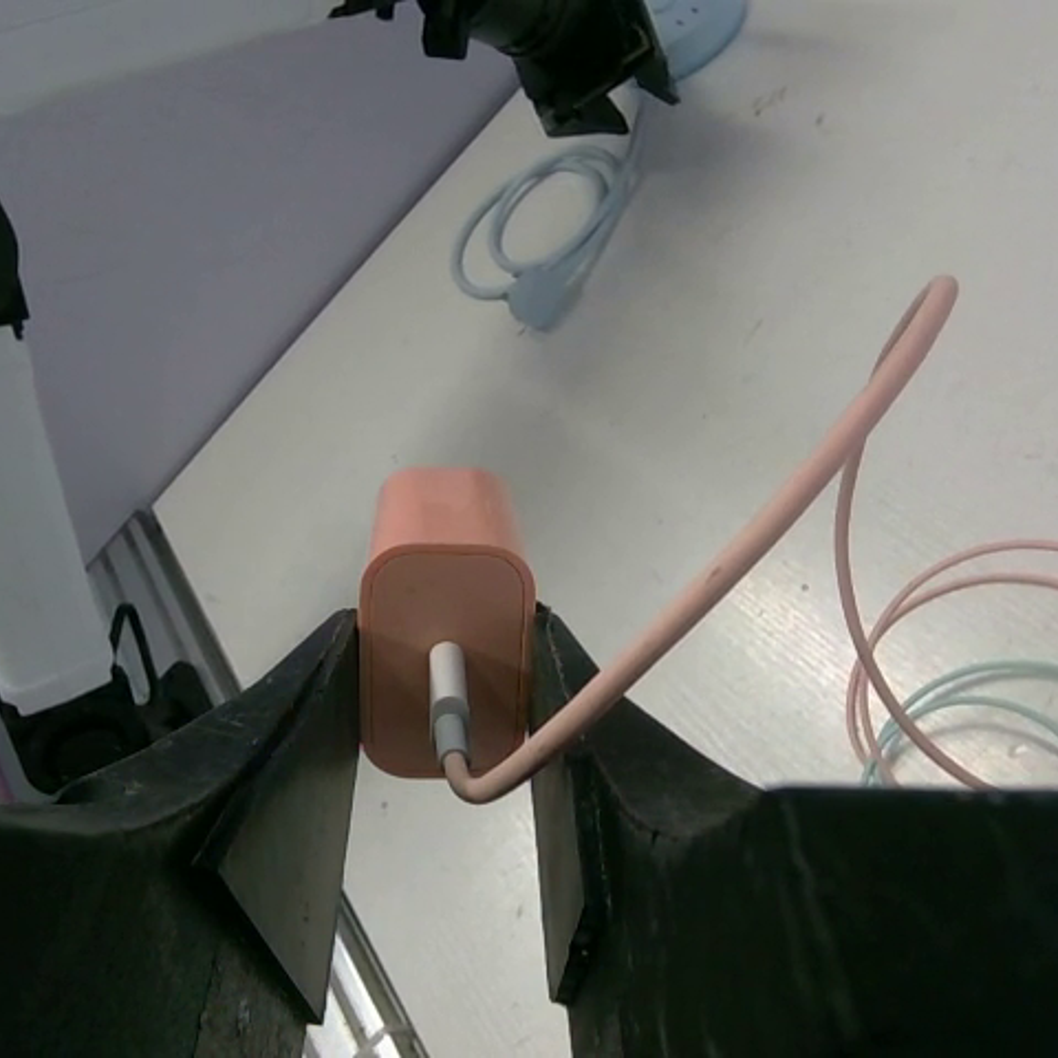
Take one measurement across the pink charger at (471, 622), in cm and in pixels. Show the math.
Physical size ≈ 2.6 cm
Edges: (360, 622), (532, 622)
Size in pixels = 532 - 360 = 172 px
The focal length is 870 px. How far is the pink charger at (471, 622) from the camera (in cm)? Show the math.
Depth = focal length * physical size / size in pixels = 870 * 2.6 / 172 = 13.2 cm
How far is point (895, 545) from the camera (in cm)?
39.0
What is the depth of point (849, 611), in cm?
38.4
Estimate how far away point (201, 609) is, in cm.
65.9
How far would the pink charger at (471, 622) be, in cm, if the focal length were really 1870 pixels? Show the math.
Depth = focal length * physical size / size in pixels = 1870 * 2.6 / 172 = 28.3 cm
